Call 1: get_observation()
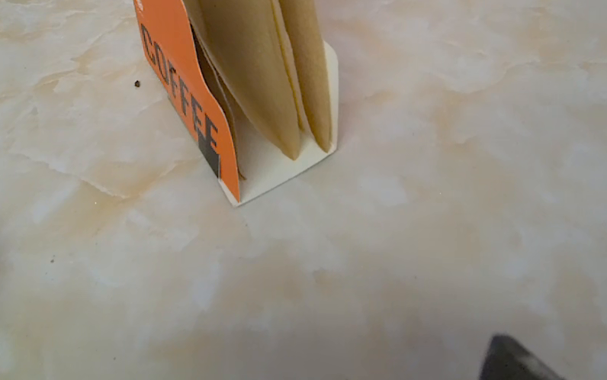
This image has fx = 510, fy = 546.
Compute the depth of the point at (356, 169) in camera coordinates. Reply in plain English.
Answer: Relative to the camera, the point at (356, 169) sits at a depth of 23.3 centimeters.
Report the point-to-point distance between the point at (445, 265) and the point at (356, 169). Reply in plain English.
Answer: Measured in 3D, the distance from the point at (445, 265) to the point at (356, 169) is 5.1 centimeters.
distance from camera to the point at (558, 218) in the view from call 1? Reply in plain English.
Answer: Relative to the camera, the point at (558, 218) in the view from call 1 sits at a depth of 21.9 centimeters.
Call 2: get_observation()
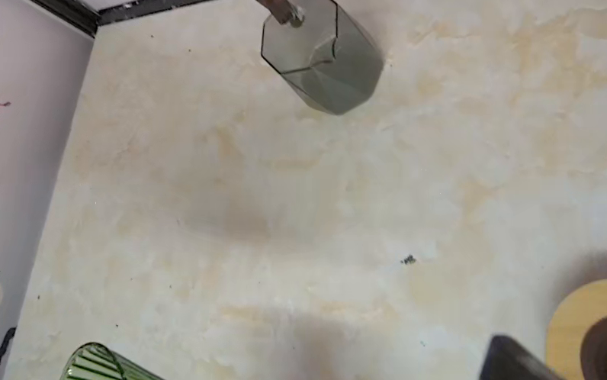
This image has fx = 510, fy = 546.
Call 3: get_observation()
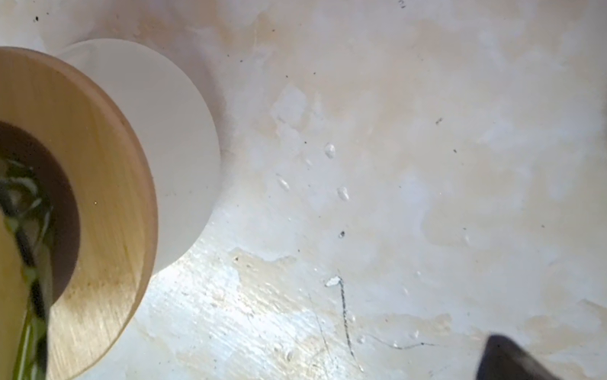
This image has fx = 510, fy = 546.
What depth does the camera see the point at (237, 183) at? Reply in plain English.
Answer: The z-distance from the camera to the point at (237, 183) is 24.4 centimeters.
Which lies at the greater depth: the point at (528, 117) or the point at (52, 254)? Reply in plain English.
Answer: Given the point at (528, 117) and the point at (52, 254), the farther one from the lens is the point at (528, 117).
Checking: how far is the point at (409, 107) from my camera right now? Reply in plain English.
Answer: The range from the camera to the point at (409, 107) is 23.2 centimeters.
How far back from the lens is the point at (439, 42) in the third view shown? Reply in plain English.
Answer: In camera coordinates, the point at (439, 42) in the third view shown has a depth of 22.5 centimeters.
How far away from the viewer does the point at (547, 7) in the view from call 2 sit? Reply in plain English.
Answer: The camera is separated from the point at (547, 7) in the view from call 2 by 45.9 centimeters.
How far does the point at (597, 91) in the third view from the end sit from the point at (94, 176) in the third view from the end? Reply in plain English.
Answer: From the point at (94, 176) in the third view from the end to the point at (597, 91) in the third view from the end it is 23.6 centimeters.
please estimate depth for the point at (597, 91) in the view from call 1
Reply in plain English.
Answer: The point at (597, 91) in the view from call 1 lies at roughly 25.5 centimeters from the camera.
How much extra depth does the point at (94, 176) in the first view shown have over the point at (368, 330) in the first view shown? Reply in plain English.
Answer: Along the optical axis, the point at (94, 176) in the first view shown is offset behind the point at (368, 330) in the first view shown by 3.7 centimeters.
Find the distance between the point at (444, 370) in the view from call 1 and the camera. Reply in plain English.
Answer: The point at (444, 370) in the view from call 1 appears at a camera distance of 18.9 centimeters.
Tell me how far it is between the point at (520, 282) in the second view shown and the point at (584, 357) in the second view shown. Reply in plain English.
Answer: The distance of the point at (520, 282) in the second view shown from the point at (584, 357) in the second view shown is about 6.1 centimeters.
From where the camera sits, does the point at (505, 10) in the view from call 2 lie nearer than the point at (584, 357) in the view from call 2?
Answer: no
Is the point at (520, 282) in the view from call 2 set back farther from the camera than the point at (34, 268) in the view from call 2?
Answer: no
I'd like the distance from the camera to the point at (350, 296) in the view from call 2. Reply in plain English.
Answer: The camera sees the point at (350, 296) in the view from call 2 at a depth of 49.5 centimeters.
